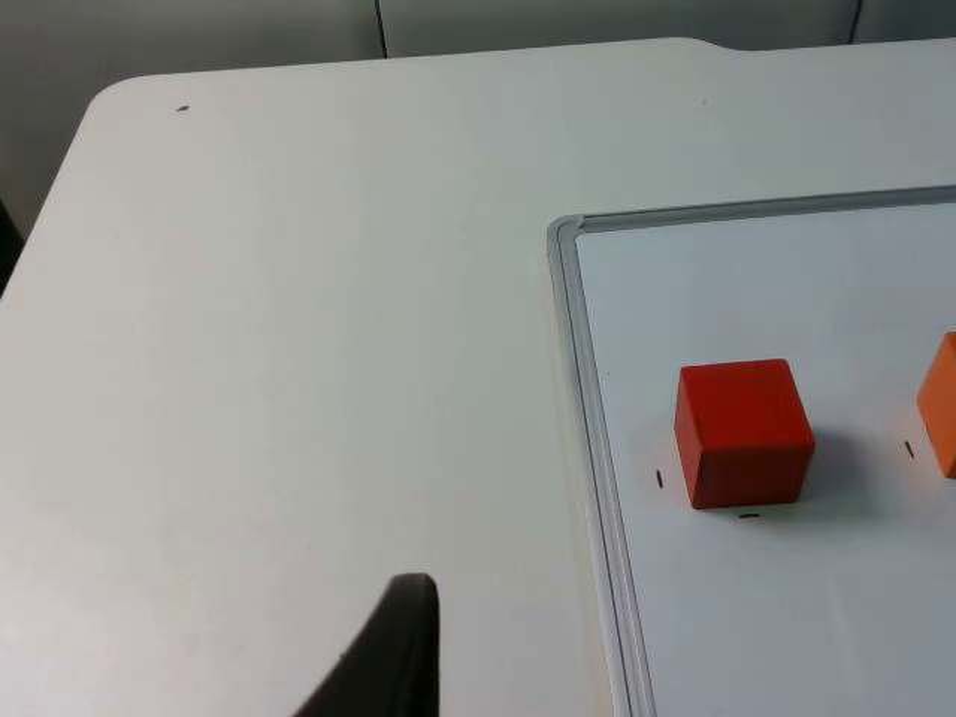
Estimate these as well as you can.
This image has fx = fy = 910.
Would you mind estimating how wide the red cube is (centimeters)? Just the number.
6.4

